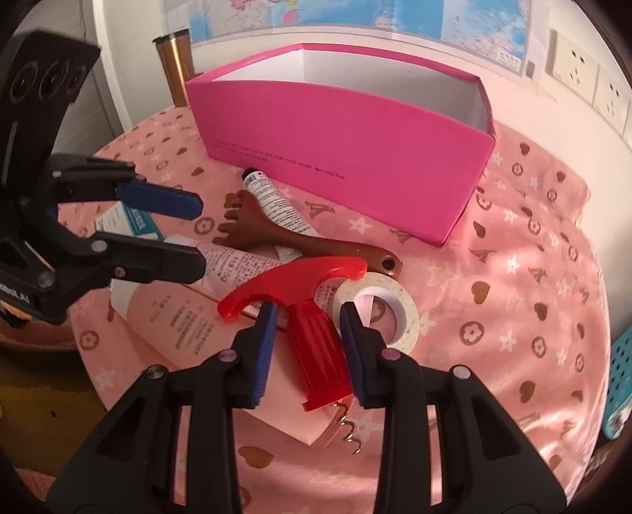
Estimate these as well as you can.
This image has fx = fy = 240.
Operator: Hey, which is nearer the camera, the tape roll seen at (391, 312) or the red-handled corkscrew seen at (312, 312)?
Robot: red-handled corkscrew
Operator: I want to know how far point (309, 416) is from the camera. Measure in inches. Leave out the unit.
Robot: 4.2
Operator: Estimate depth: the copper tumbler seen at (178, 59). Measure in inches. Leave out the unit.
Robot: 13.8
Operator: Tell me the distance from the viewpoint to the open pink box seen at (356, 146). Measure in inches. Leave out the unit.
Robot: 6.2
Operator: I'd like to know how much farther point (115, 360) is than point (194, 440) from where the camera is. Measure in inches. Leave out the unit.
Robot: 3.3
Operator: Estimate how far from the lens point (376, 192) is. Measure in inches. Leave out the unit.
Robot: 7.0
